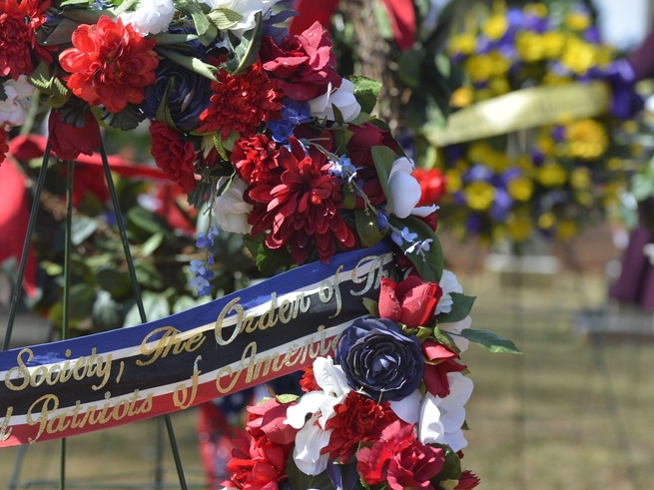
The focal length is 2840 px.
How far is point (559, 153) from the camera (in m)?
4.084
